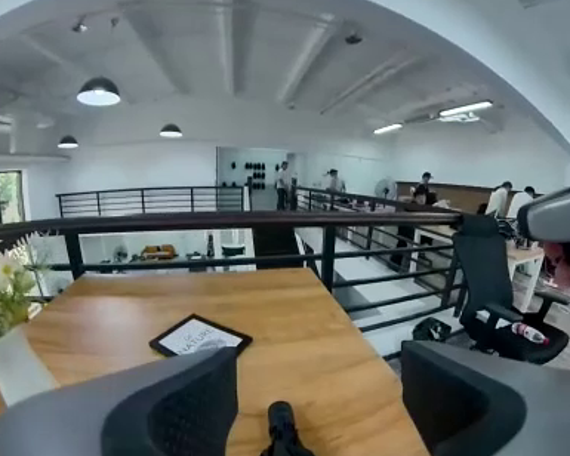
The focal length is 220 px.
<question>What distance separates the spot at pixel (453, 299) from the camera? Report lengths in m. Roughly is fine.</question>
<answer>1.6</answer>
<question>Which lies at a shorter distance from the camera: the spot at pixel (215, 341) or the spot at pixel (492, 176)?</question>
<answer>spot at pixel (215, 341)</answer>
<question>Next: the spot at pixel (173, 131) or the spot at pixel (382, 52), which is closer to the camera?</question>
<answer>spot at pixel (382, 52)</answer>
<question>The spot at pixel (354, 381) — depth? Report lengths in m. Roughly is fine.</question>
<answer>0.4</answer>
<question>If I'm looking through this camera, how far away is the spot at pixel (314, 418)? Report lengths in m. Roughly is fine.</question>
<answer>0.3</answer>
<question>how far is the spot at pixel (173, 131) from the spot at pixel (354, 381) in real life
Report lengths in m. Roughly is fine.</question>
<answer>6.1</answer>
